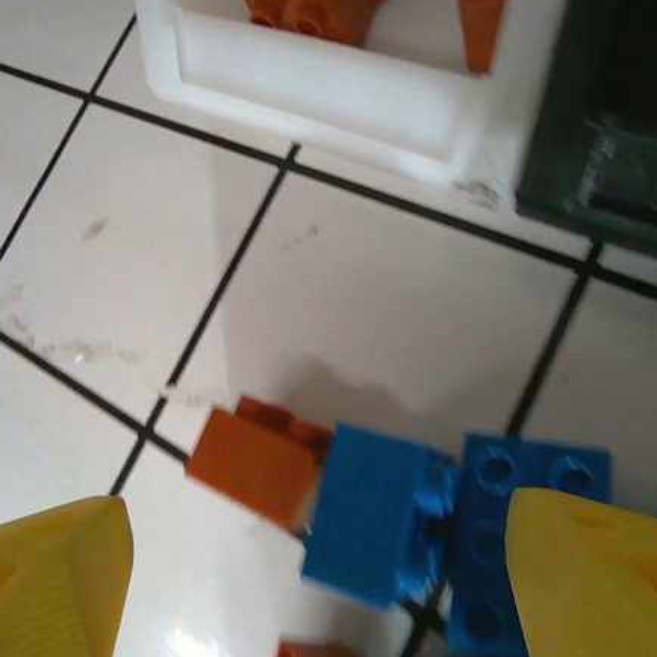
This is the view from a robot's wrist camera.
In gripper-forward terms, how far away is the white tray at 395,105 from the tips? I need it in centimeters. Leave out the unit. 8.6
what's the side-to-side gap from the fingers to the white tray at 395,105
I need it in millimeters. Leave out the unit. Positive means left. -21
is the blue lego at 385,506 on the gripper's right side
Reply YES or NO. YES.
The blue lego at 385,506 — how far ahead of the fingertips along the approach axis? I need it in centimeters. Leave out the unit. 1.9
